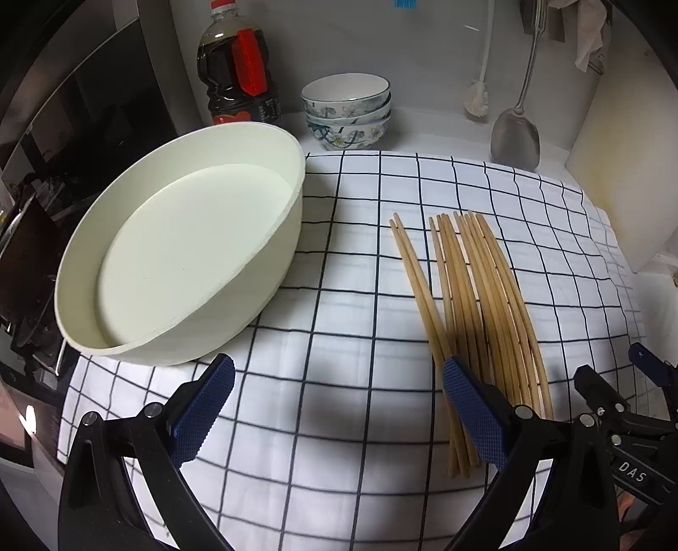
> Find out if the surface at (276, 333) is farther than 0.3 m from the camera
Nope.
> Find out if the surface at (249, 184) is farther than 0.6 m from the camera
Nope.
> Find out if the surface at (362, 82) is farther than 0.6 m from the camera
Nope.
